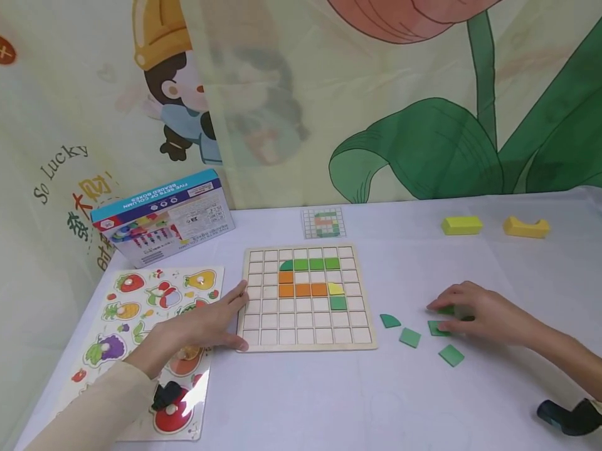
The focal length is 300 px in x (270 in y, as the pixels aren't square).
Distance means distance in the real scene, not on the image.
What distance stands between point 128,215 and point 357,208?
18.11 inches

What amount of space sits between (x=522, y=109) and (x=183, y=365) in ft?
2.360

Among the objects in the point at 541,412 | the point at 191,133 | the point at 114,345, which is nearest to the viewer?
the point at 541,412

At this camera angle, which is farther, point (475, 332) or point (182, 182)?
point (182, 182)

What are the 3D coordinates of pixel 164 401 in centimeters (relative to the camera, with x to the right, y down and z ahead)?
(-17.8, 25.4, 36.9)

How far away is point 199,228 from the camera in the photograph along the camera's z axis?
1.904 ft

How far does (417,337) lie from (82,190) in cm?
74.2

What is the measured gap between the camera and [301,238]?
0.622 meters

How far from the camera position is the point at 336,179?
624mm

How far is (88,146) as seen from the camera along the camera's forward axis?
0.571 meters

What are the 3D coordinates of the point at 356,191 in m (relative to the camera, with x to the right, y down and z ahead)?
(0.118, -0.082, 0.653)

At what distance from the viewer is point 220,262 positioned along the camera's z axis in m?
0.576

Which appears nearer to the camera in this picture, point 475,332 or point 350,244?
point 475,332

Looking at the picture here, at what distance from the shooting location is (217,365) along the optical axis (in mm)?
442

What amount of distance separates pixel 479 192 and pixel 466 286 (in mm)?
301

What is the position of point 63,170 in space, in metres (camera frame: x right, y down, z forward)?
(-0.490, -0.126, 0.569)

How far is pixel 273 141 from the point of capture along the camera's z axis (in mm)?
544

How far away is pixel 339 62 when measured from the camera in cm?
44.1

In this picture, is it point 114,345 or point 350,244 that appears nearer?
point 114,345

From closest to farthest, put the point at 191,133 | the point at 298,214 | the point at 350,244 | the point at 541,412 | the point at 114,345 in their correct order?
the point at 541,412, the point at 114,345, the point at 191,133, the point at 350,244, the point at 298,214

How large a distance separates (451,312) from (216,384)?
0.389 m

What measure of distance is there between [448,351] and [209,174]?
49.8 cm

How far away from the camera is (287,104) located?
48.7cm
